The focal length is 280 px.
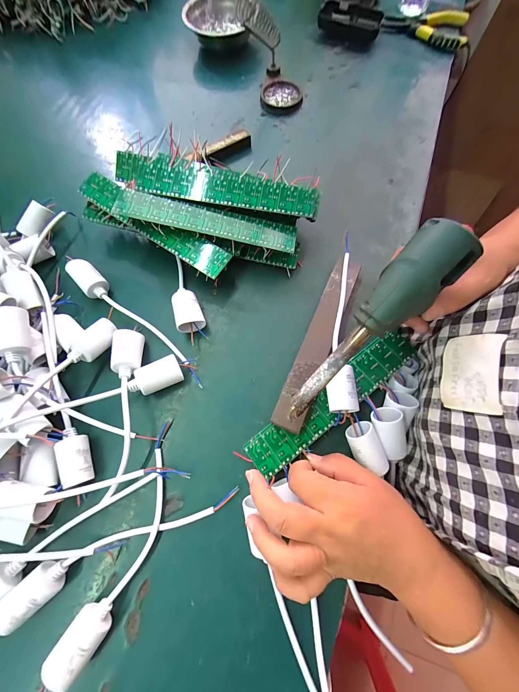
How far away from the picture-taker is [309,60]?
429 mm

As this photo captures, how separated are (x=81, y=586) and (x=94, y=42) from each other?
78.9cm

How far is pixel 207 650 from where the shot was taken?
0.763ft

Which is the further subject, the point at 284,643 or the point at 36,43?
the point at 36,43

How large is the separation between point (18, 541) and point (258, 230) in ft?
1.246

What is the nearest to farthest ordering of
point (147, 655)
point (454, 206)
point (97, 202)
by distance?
1. point (147, 655)
2. point (97, 202)
3. point (454, 206)

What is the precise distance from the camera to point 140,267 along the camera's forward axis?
1.179ft

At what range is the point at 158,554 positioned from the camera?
253 mm

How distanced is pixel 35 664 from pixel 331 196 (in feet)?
1.854

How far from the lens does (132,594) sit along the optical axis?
24.5 cm

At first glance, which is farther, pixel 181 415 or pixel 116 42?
pixel 116 42

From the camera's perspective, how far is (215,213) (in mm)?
323

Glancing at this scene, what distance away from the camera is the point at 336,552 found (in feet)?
0.657

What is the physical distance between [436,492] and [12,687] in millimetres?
380

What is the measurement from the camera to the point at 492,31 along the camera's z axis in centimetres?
56.2

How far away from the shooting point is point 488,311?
0.684 feet

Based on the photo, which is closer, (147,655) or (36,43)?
(147,655)

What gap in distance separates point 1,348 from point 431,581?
402 mm

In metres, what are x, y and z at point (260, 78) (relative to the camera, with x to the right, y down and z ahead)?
(0.001, -0.423, 0.435)

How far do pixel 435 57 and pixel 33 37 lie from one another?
68.2 centimetres

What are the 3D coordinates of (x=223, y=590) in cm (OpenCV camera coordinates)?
(-3.2, 21.7, 24.5)

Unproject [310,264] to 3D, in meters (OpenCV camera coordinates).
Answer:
(0.064, -0.102, 0.345)

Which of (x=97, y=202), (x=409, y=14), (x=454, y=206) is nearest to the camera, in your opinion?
(x=97, y=202)
